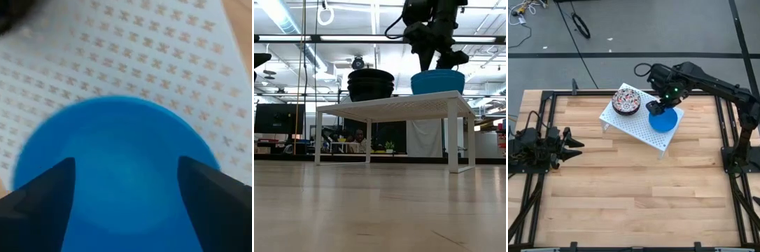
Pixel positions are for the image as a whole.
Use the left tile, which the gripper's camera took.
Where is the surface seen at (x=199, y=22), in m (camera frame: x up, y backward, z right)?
(0.070, -0.156, 0.049)

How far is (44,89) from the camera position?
175 millimetres

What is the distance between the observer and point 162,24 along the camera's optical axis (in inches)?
6.25

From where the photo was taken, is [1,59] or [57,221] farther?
[1,59]

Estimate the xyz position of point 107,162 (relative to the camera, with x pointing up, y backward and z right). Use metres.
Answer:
(-0.026, -0.158, -0.013)

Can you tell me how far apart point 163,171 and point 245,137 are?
0.07 metres

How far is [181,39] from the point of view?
160 millimetres

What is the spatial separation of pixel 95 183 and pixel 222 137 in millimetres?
99

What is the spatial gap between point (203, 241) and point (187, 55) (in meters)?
0.12

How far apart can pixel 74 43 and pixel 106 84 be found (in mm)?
39

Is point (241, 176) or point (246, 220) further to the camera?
point (241, 176)

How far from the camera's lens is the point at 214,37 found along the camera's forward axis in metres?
0.16

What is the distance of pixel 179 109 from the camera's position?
6.69 inches

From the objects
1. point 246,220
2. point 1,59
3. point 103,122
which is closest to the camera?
point 246,220

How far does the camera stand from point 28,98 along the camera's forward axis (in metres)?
0.18

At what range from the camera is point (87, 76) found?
0.17 m

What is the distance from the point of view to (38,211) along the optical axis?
5.9 centimetres

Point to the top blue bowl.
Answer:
[115,154]
